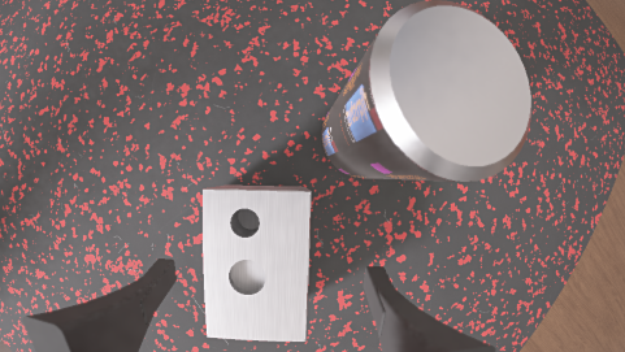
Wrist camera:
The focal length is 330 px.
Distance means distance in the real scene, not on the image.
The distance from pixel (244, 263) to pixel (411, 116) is 11.1 cm.
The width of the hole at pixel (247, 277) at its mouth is 1.8 cm.
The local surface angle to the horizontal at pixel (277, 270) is 0°.
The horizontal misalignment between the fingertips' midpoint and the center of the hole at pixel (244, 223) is 1.8 cm.
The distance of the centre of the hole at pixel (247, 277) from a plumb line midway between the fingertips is 1.8 cm.
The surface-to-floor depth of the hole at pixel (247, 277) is 0.6 cm.
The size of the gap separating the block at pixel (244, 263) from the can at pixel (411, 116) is 2.2 cm.
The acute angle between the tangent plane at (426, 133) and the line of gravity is 90°.
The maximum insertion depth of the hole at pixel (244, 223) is 2.5 cm.
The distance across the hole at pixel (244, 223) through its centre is 1.4 cm.
